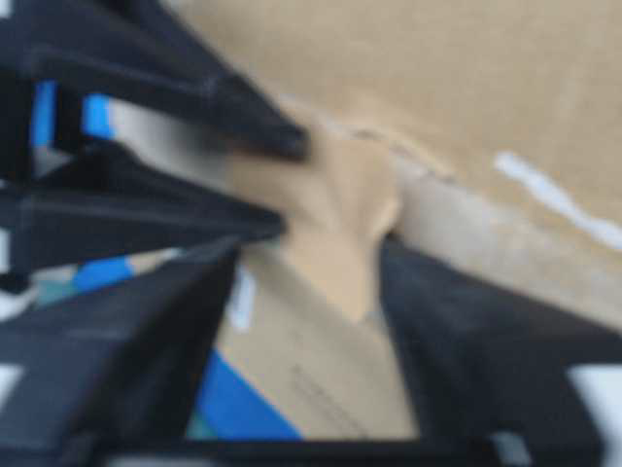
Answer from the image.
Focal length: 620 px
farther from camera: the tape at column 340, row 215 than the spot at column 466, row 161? yes
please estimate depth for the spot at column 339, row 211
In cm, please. about 18.5 cm
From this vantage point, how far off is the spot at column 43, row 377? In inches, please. about 2.7 in
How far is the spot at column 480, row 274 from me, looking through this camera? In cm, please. about 15.7 cm
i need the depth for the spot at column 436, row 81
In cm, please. about 15.5 cm
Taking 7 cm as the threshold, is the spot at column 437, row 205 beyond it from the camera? yes
